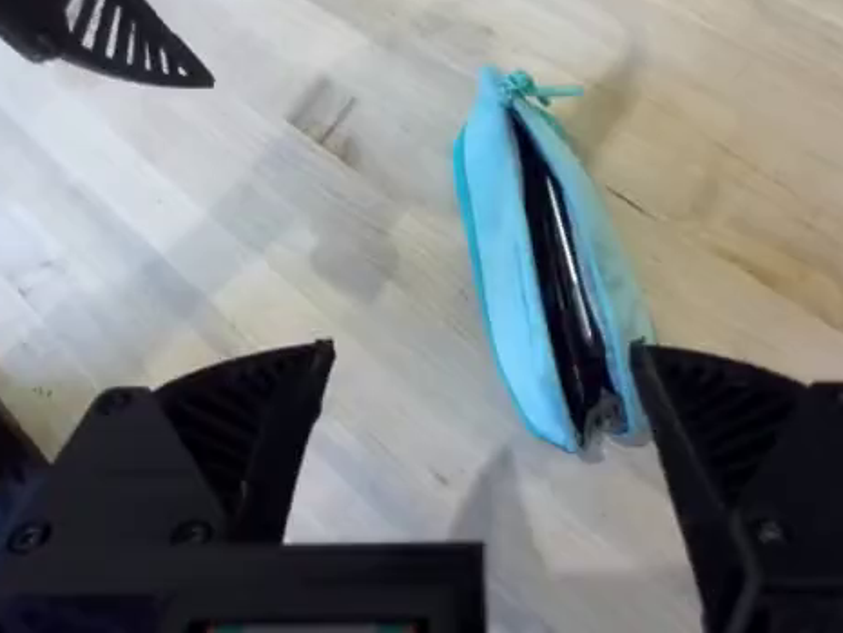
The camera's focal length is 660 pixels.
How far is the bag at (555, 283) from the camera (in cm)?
36.7
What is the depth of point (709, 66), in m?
0.452
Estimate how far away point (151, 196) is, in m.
0.506
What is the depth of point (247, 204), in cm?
48.8
